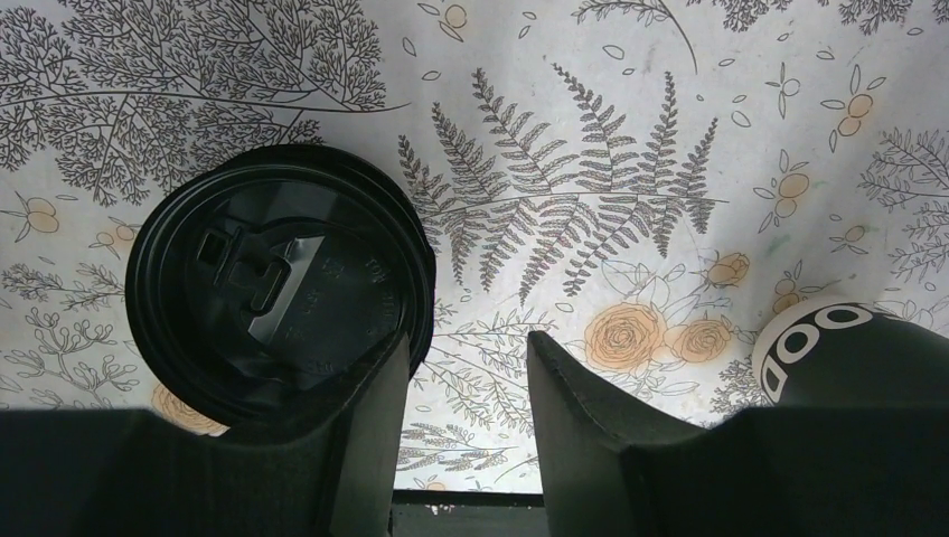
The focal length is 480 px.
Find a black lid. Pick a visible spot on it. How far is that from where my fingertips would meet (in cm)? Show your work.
Where the fingertips would meet: at (469, 334), depth ≈ 14.9 cm
Black lid: at (281, 263), depth ≈ 15.4 cm
Ahead = object depth - fingertip depth = 15.4 - 14.9 = 0.5 cm
Right of the fingertips ≈ -6.1 cm
Down from the fingertips ≈ -2.2 cm
Distance = sqrt(ahead^2 + right^2 + down^2) = sqrt(0.5^2 + (-6.1)^2 + (-2.2)^2) = 6.5 cm
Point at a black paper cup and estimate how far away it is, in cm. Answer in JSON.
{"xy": [842, 355], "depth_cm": 18.1}
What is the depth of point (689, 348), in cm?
24.0
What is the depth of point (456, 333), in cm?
22.8
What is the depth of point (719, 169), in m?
0.198
